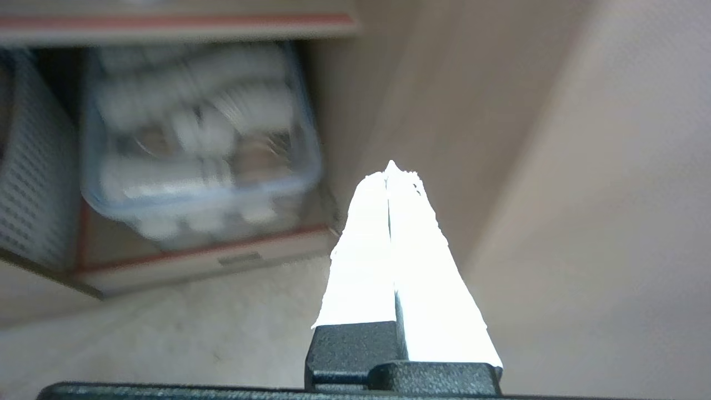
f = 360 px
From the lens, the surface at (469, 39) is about 20.1 centimetres away.
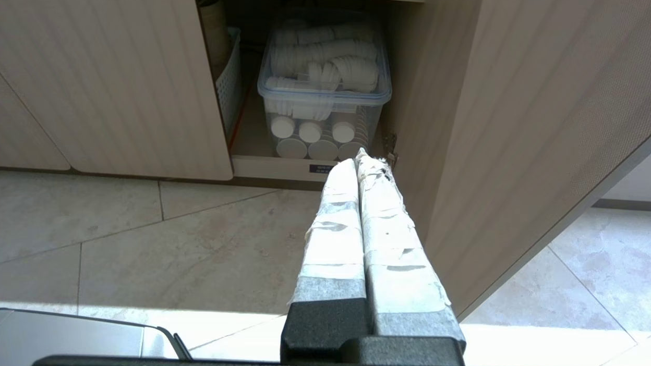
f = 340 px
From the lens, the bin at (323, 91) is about 74.1 centimetres away.
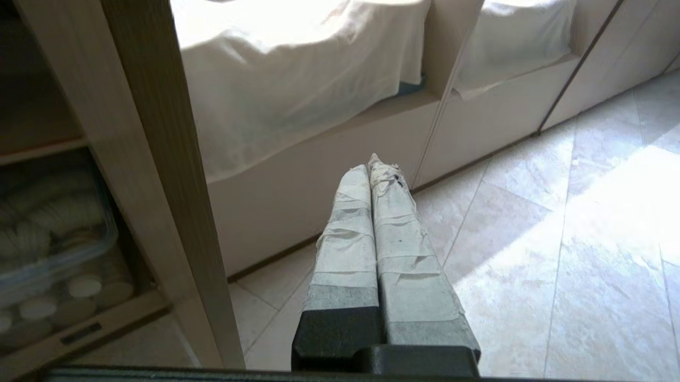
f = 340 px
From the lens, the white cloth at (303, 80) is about 72.5 centimetres away.
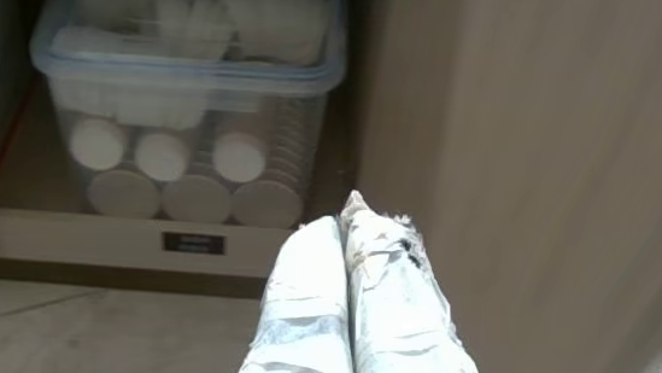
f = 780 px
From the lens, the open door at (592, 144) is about 30.9 centimetres away.
